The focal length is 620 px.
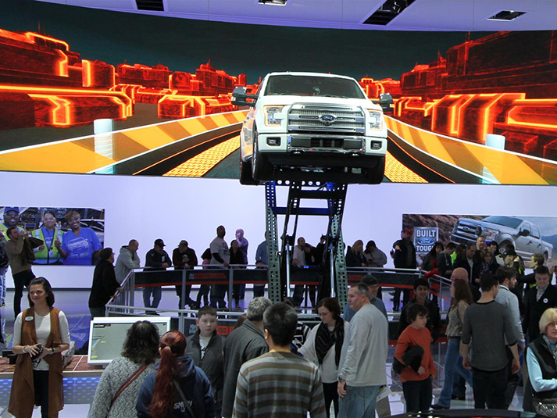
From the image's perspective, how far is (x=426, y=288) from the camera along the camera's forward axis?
728 cm

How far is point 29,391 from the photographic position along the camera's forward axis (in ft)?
17.0

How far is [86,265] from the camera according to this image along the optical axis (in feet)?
52.0

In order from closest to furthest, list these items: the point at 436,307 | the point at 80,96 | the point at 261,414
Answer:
1. the point at 261,414
2. the point at 436,307
3. the point at 80,96

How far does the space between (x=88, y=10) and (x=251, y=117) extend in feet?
30.9

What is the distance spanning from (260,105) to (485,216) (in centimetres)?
1086

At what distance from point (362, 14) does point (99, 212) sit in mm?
9224

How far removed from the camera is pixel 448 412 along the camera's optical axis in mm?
3283

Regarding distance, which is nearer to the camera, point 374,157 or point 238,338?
point 238,338

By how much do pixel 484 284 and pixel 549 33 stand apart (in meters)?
13.4

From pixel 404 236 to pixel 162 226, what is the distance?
6.34 m

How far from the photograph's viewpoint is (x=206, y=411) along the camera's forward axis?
3.65m

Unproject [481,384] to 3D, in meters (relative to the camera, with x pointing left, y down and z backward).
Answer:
(-1.95, 1.68, -5.93)

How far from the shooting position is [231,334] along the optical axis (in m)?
4.73

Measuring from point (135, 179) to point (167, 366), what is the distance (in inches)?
518

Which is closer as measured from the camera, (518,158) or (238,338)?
(238,338)

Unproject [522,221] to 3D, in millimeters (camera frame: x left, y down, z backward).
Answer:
(-6652, 341, -16858)

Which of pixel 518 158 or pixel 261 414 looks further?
pixel 518 158

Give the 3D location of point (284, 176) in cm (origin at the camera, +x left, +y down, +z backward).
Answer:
(-8, -42, -795)

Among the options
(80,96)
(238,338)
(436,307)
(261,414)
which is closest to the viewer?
(261,414)

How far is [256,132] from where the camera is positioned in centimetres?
783

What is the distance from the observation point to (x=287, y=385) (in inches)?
134

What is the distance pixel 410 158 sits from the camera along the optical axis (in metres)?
17.0
